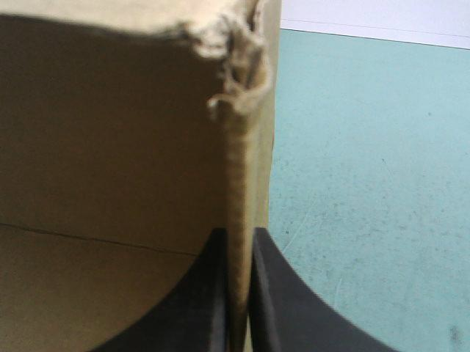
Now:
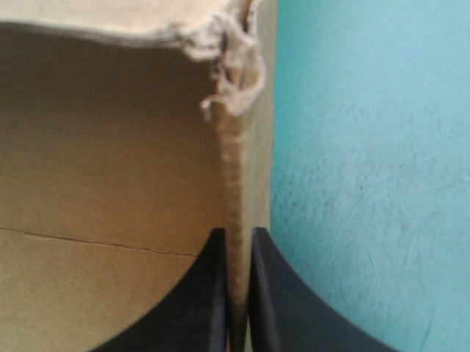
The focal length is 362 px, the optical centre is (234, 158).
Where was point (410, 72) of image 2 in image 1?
[328, 136]
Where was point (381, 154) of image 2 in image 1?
[305, 202]
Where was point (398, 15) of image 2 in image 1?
[316, 91]
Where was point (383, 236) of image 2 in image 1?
[309, 281]
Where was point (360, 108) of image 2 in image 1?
[285, 160]
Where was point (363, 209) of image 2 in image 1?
[289, 253]
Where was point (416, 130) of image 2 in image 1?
[335, 183]
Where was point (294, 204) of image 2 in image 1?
hidden
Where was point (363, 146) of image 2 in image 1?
[288, 193]
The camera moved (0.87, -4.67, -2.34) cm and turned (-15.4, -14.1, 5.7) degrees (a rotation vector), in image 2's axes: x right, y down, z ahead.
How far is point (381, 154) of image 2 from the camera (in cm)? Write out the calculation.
In image 1: (305, 202)
Lens distortion: small
Corrected for the turn = (305, 202) rotated by (15.4, 14.1, -5.7) degrees = (405, 91)
Shift in y = 91 - 154 = -63 px
Pixels from centre = 91 - 158 = -67 px
Depth = (focal length * move down - pixels from centre * move ahead) / shift = (362 * (-4.67) - (-67) * (-2.34)) / (-63) = (-1690.54 - 156.78) / (-63) = -1847.32 / (-63) = 29.3 cm
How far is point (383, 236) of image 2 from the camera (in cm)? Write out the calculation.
In image 1: (309, 281)
Lens distortion: small
Corrected for the turn = (309, 281) rotated by (15.4, 14.1, -5.7) degrees = (410, 172)
Shift in y = 172 - 236 = -64 px
Pixels from centre = 172 - 158 = 14 px
Depth = (focal length * move down - pixels from centre * move ahead) / shift = (362 * (-4.67) - 14 * (-2.34)) / (-64) = (-1690.54 - (-32.76)) / (-64) = -1657.78 / (-64) = 25.9 cm
